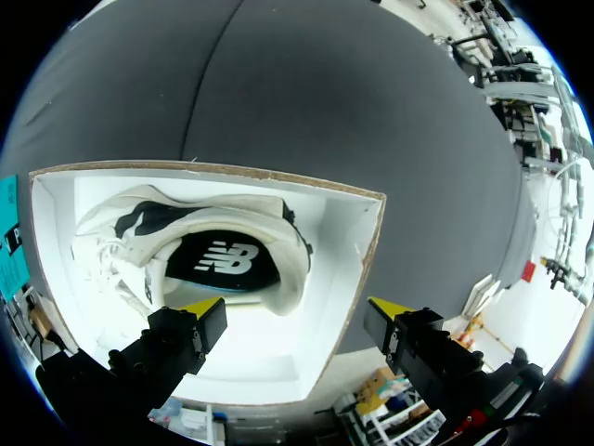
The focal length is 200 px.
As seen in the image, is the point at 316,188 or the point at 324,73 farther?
the point at 324,73

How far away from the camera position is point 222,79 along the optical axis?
161 mm

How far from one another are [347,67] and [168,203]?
27.5cm

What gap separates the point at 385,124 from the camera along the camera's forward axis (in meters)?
0.220

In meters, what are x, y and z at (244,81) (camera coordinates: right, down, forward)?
(-0.059, -0.163, 0.168)

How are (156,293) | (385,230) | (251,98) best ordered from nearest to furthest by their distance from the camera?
(156,293) < (251,98) < (385,230)

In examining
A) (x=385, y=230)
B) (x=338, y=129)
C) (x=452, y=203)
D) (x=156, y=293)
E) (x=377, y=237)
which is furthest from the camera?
(x=452, y=203)

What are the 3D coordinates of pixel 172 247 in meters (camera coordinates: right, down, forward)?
(-0.081, 0.013, 0.108)

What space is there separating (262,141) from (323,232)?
4.85 inches

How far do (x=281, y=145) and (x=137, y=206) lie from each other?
0.162 meters

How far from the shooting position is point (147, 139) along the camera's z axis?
15.8 centimetres

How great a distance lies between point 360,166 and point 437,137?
180 millimetres

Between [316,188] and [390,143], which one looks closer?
[316,188]

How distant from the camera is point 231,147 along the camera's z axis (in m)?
0.188

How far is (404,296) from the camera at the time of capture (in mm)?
326

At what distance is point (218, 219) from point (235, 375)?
263mm

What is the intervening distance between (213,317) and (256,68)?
241 millimetres

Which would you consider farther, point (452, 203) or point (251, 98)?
point (452, 203)

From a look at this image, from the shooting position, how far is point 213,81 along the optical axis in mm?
159

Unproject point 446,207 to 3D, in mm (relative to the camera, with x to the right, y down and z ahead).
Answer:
(284, -39, 293)

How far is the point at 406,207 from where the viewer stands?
26.5 cm

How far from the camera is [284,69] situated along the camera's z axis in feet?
0.566

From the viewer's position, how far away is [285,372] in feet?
0.841
